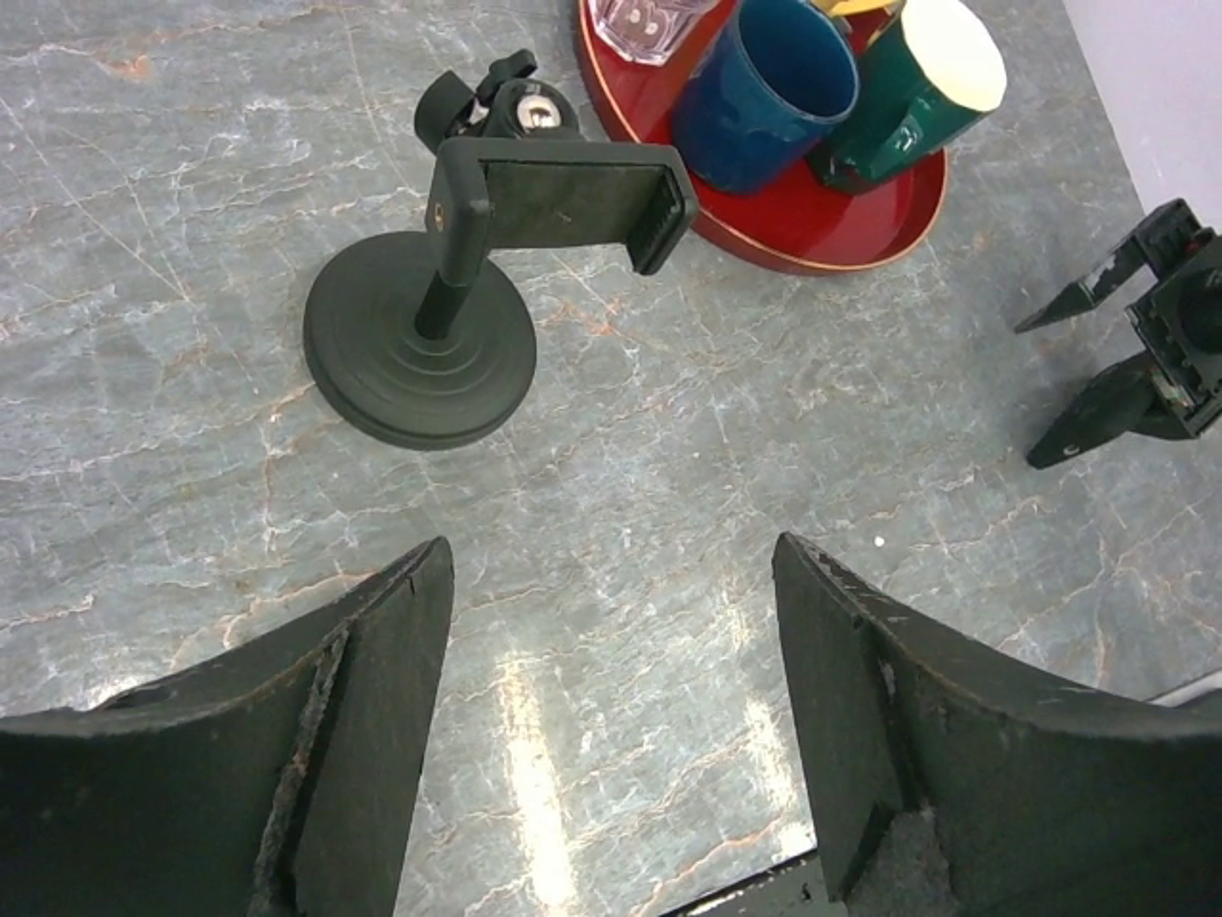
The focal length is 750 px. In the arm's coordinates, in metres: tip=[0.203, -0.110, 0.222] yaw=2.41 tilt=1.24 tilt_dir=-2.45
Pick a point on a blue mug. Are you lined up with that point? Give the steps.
Blue mug: pixel (739, 138)
Where the gripper would land if lowered vertically: (424, 644)
Error right in the picture: about 0.147 m
Error up in the picture: about 0.289 m
Picture right, in the arm's axes = (cos(yaw), sin(yaw)) = (cos(2.41), sin(2.41)) = (-0.744, 0.668)
Picture up, in the arm's axes = (-sin(yaw), cos(yaw)) = (-0.668, -0.744)
Move = error right * picture right + error up * picture up = 0.147 * (-0.744, 0.668) + 0.289 * (-0.668, -0.744) = (-0.302, -0.117) m
Goal = tip + move = (0.203, -0.110) + (-0.302, -0.117) = (-0.099, -0.227) m
Length of the move = sqrt((-0.302)^2 + (-0.117)^2) = 0.324 m
Lined up (within 0.02 m)? 0.324 >= 0.02, so no
